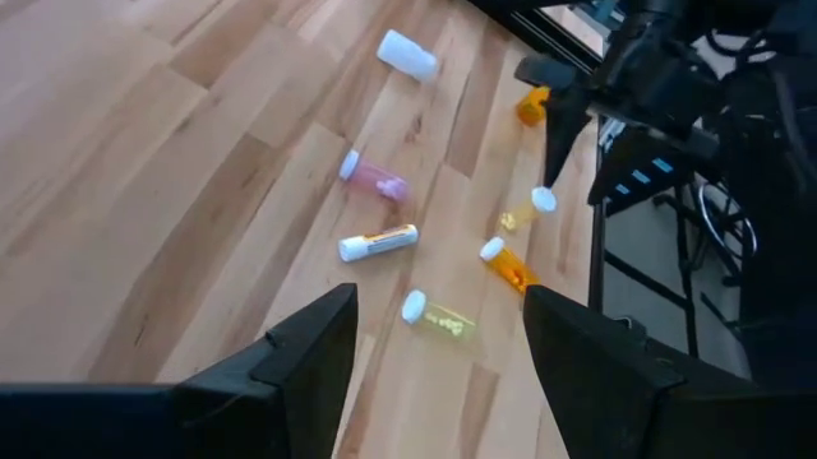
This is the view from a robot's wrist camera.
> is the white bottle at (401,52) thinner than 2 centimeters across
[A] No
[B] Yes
A
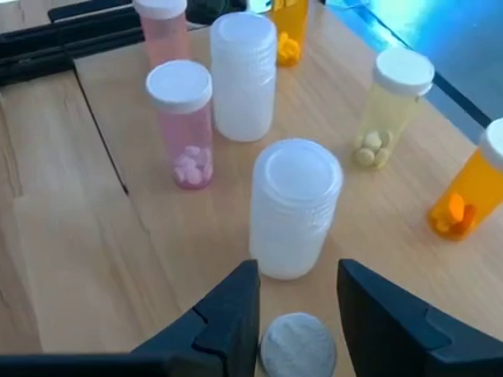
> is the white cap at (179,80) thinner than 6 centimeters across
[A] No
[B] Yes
B
